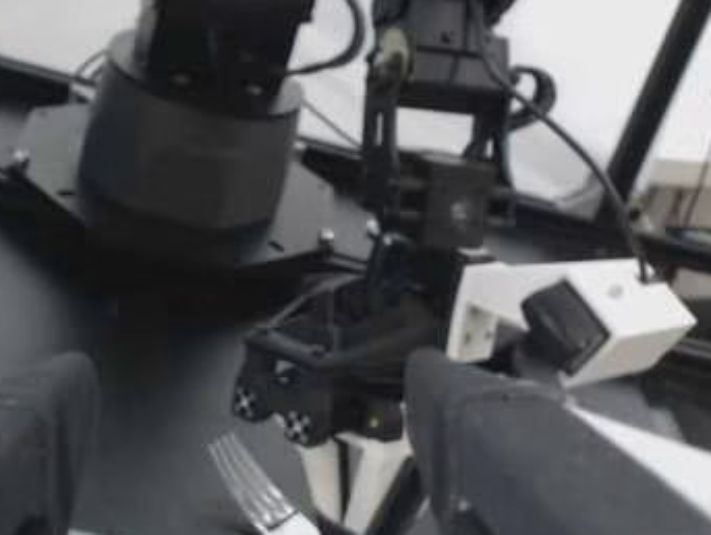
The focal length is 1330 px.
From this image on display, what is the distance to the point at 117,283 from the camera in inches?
28.51

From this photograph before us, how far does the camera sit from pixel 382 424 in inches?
19.11

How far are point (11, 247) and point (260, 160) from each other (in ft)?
0.481

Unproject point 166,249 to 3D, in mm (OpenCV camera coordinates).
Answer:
(-104, -10, 729)

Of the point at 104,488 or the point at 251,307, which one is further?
the point at 251,307

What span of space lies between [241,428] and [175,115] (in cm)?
18.4

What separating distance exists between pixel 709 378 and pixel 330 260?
247mm

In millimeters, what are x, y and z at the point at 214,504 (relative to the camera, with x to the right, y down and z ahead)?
(-62, 105, 581)

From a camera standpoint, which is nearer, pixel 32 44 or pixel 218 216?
pixel 218 216

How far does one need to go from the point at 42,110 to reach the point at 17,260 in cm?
15.1

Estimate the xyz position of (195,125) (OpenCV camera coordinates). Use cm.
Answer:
(-8.7, -7.7, 71.9)

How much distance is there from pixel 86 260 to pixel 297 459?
0.189 metres

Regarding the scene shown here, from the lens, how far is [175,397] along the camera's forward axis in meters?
0.645

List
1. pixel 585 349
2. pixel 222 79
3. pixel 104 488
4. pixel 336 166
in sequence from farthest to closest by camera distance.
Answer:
pixel 336 166 → pixel 222 79 → pixel 104 488 → pixel 585 349

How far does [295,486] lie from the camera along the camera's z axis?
0.611m

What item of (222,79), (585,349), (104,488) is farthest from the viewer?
(222,79)

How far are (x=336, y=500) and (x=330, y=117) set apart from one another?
0.574 meters

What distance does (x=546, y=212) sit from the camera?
961mm

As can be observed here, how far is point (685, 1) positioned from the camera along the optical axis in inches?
36.93

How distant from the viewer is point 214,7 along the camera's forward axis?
67.2 cm

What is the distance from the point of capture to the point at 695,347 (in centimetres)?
84.4

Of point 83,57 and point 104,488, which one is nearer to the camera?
point 104,488

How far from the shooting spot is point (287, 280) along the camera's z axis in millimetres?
777
